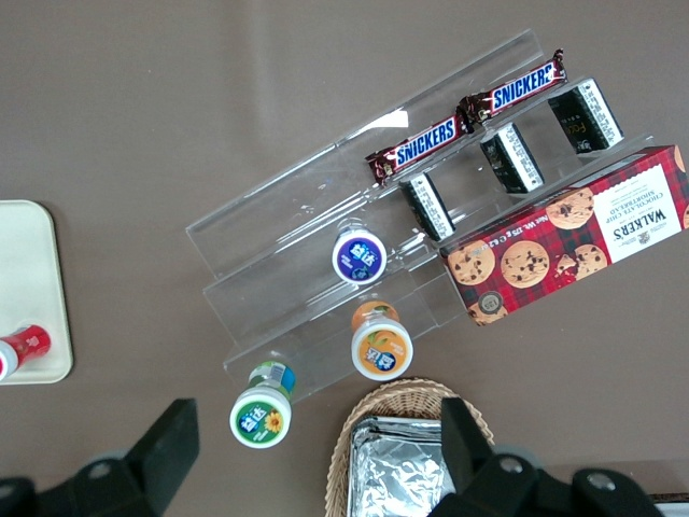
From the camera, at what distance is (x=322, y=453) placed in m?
0.63

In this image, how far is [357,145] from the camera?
55.6cm

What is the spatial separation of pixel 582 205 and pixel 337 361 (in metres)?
0.33

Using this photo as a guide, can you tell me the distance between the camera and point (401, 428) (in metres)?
0.57

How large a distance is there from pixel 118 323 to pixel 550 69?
61.9 centimetres

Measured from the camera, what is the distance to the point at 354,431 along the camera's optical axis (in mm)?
577

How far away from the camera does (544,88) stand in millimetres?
435

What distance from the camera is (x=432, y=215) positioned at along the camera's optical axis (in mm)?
427

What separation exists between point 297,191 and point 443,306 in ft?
0.79

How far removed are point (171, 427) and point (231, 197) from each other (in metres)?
0.48

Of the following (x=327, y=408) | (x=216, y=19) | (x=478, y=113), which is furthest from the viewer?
(x=327, y=408)

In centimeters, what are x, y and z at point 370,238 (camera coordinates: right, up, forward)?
(1.8, 1.5, 38.2)

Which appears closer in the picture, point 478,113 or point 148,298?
point 478,113

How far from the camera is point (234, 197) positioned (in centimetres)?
56.9

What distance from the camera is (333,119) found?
55.6cm

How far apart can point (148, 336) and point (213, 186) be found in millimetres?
232

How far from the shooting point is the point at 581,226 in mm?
390

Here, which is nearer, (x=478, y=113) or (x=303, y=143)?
(x=478, y=113)

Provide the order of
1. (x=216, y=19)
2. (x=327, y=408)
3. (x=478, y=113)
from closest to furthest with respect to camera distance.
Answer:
(x=478, y=113), (x=216, y=19), (x=327, y=408)

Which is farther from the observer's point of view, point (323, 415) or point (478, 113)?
point (323, 415)

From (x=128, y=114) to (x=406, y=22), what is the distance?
375mm

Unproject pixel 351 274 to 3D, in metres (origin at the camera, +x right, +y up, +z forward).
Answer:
(0.000, -0.017, 0.390)

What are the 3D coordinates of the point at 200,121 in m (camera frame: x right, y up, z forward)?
(-0.196, 0.175, 0.559)
